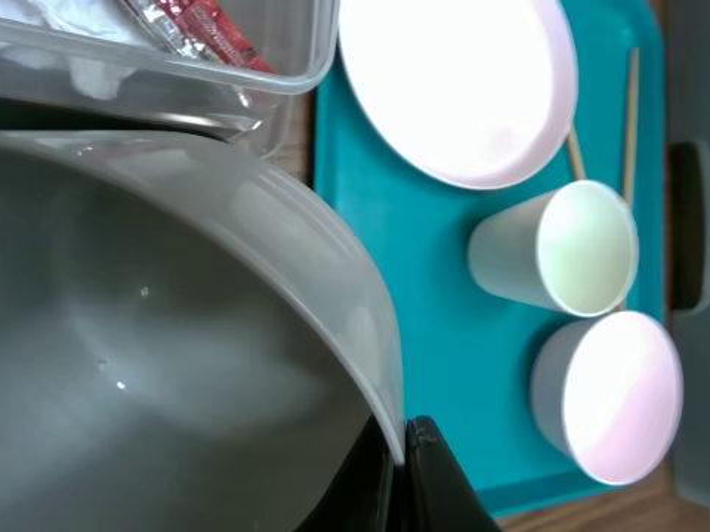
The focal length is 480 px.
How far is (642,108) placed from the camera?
39.2 cm

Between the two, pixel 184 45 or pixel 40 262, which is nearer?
pixel 40 262

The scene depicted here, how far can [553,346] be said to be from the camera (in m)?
0.325

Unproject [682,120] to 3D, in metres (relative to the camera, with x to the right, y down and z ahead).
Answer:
(0.293, -0.131, 0.401)

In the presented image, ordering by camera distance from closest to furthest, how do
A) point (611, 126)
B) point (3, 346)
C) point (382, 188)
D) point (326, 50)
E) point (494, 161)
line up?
point (3, 346) → point (326, 50) → point (382, 188) → point (494, 161) → point (611, 126)

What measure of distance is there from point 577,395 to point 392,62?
27.9 centimetres

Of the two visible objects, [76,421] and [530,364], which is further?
[530,364]

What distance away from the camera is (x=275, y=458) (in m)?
0.148

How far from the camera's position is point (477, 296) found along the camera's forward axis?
33.0cm

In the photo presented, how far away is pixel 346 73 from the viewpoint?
0.926 ft

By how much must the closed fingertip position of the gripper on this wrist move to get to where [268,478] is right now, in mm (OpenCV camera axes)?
(-34, 29, 50)

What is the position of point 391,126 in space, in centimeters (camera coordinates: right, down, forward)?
(2.4, -8.9, 30.5)

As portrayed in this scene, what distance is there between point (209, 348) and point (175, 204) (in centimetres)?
9.1

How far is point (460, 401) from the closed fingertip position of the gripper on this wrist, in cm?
24.4

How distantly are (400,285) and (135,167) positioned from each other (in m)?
0.241

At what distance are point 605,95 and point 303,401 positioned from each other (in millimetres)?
370

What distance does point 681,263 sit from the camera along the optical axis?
0.409 meters

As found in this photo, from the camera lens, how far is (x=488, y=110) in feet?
1.094

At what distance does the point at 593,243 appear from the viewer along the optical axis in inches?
11.53

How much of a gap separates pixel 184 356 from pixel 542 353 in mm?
263

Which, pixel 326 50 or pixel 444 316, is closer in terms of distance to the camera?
pixel 326 50

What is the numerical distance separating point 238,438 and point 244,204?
0.095m

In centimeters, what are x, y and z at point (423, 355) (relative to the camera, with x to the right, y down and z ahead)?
(4.6, 5.9, 31.3)

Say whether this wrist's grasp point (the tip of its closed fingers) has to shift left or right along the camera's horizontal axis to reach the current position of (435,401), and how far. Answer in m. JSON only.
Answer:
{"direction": "right", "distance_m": 0.045}

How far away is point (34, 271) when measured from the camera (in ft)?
0.417

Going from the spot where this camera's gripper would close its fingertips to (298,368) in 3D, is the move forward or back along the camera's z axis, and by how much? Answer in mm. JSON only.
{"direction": "forward", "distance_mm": 57}

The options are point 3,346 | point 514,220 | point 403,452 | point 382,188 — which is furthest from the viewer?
point 382,188
